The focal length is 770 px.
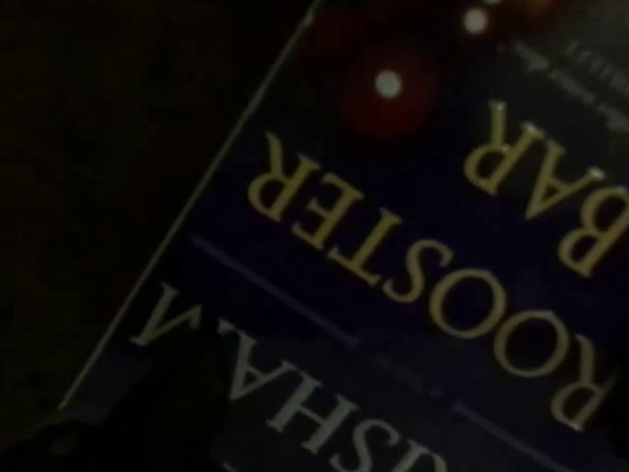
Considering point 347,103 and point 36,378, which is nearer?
point 347,103

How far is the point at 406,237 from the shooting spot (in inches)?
5.52

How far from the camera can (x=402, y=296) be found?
14.4 cm

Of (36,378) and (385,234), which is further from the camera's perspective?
(36,378)

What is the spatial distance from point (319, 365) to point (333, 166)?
4.0cm

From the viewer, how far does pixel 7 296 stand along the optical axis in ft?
0.572

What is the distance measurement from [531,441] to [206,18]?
10.6 centimetres

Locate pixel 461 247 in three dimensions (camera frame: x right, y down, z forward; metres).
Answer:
(0.026, 0.002, 0.141)

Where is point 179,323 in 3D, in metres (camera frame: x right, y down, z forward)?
(-0.026, 0.017, 0.146)

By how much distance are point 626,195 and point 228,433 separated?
0.088 metres

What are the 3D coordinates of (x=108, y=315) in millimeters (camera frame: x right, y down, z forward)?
(-48, 19, 176)

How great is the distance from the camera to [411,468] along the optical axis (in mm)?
156

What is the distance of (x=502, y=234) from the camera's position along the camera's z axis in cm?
14.0

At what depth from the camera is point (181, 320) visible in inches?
5.74

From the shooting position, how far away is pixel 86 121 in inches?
6.29

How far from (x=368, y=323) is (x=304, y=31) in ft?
0.181

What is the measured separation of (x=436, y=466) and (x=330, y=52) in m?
0.085

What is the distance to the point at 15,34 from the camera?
154 millimetres

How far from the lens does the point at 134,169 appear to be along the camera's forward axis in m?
0.163

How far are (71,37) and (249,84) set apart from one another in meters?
0.037
